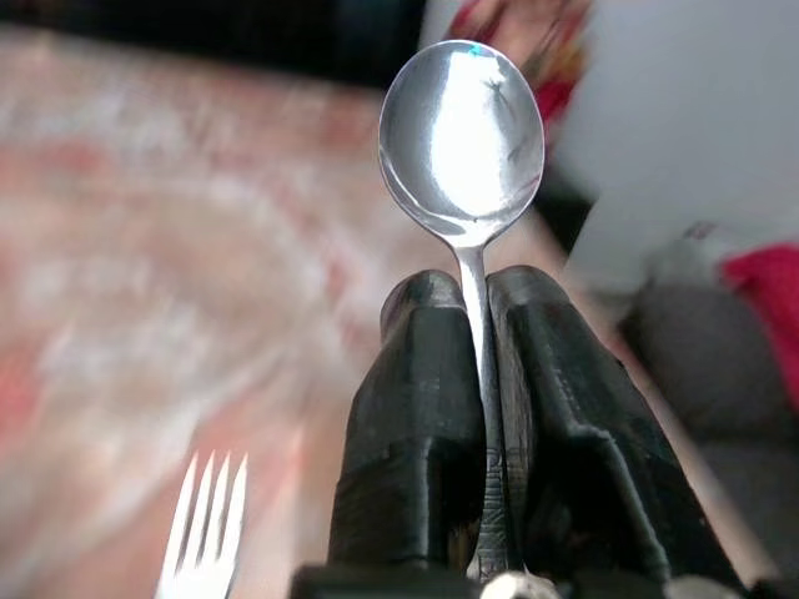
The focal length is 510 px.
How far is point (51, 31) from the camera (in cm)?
86.4
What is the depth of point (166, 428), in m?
0.23
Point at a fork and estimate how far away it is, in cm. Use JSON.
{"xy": [201, 532], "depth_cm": 19.6}
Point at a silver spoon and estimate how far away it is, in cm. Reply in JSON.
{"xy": [462, 125], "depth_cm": 11.9}
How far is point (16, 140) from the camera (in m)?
0.45
